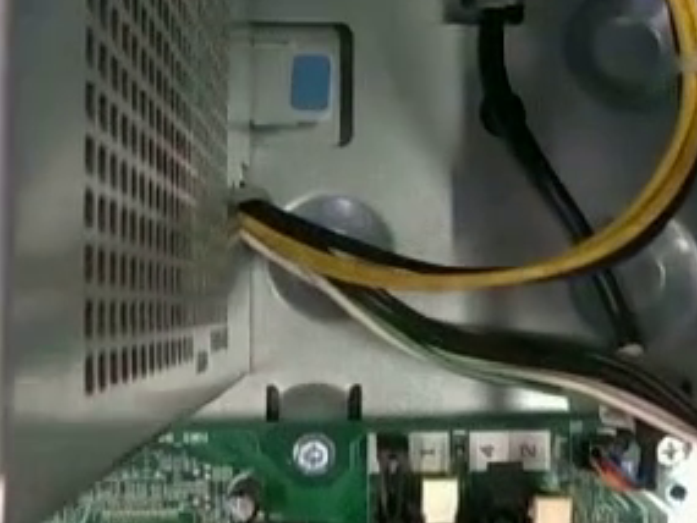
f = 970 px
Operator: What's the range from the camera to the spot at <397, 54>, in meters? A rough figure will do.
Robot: I'd say 0.21 m.
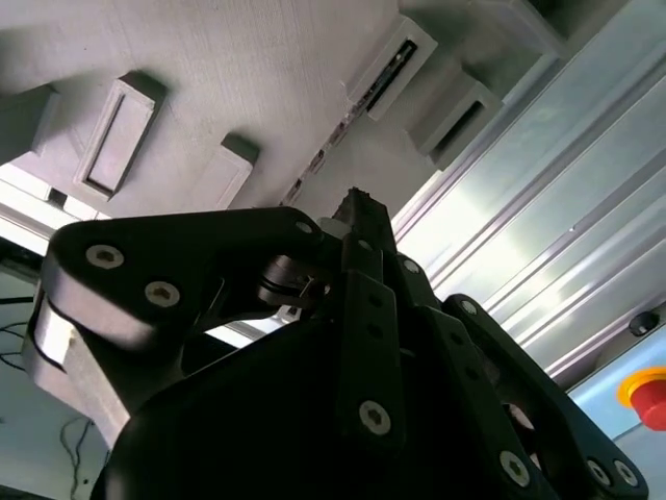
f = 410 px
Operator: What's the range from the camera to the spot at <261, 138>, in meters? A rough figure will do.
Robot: I'd say 0.19 m.
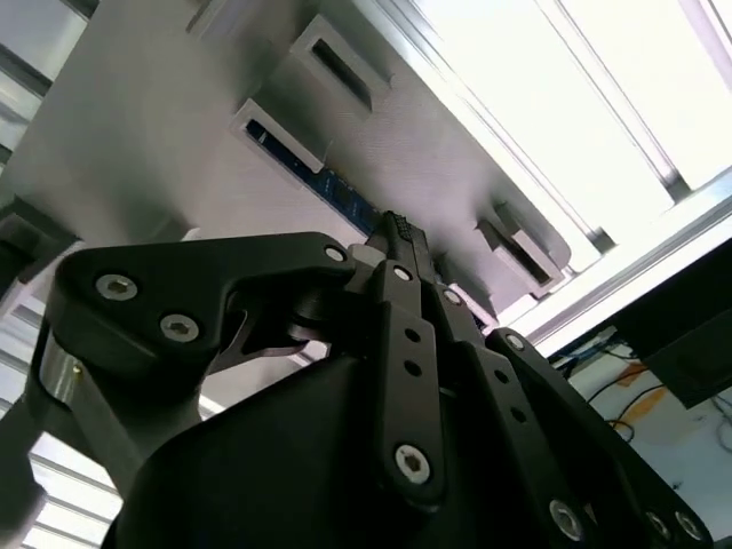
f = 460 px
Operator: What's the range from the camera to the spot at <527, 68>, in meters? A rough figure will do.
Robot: I'd say 0.18 m.
